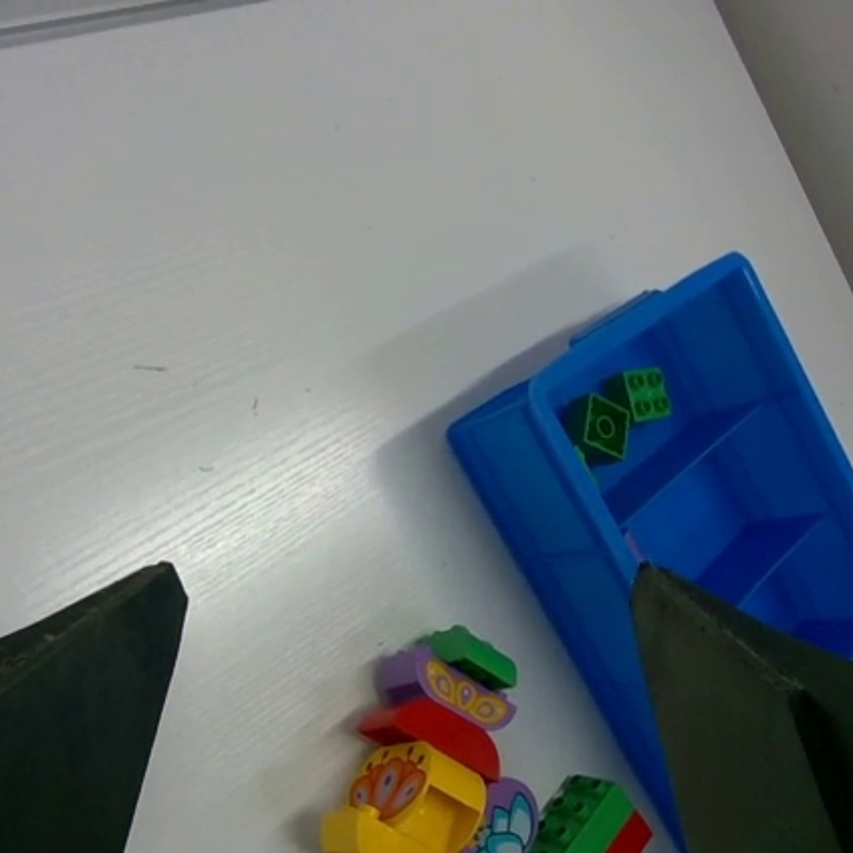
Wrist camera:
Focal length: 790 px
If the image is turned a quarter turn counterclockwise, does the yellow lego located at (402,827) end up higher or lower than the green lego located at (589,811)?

lower

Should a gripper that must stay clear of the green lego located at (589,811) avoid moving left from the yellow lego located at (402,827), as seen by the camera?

no

